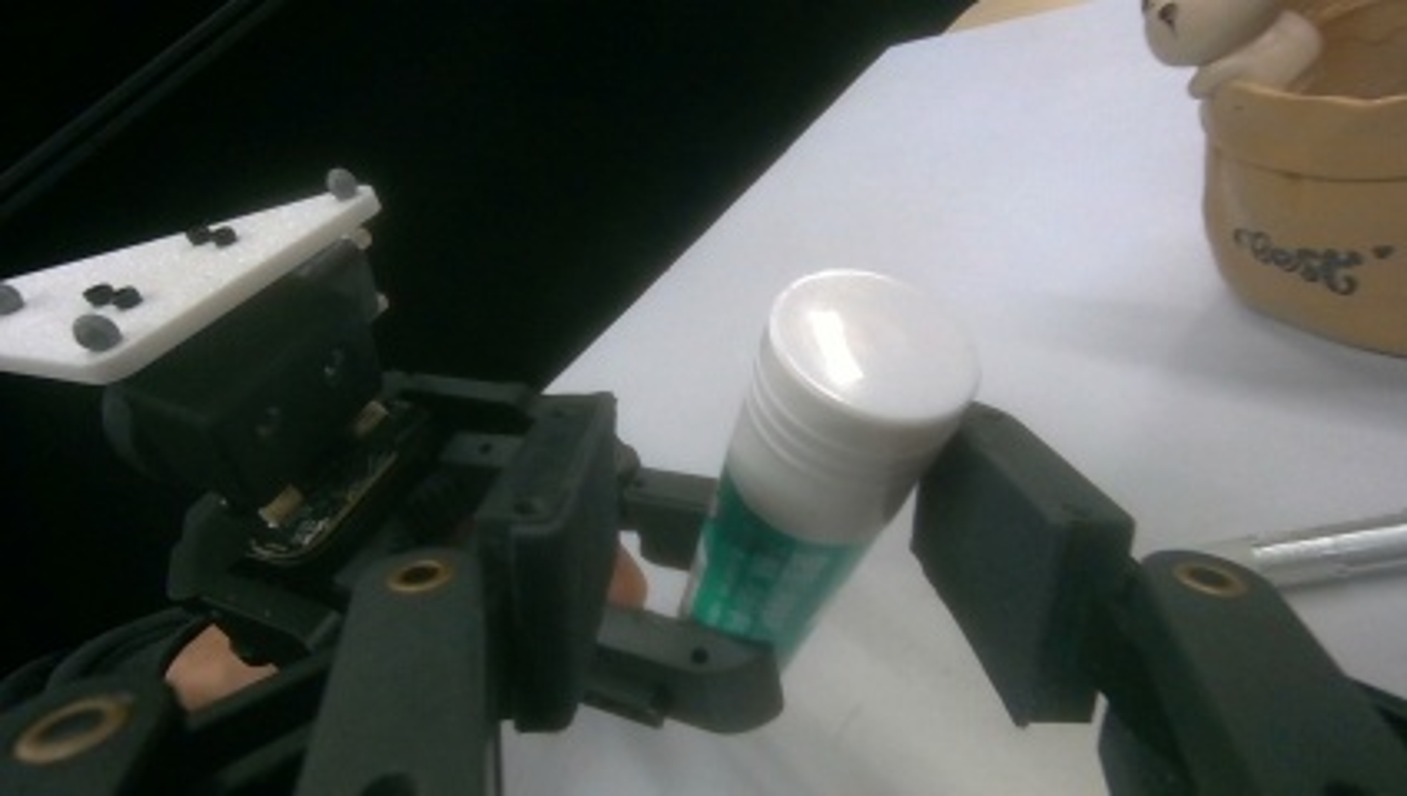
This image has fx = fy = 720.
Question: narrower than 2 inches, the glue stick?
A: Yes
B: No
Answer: A: Yes

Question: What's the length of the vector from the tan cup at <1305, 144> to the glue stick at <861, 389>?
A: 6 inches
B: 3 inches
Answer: A: 6 inches

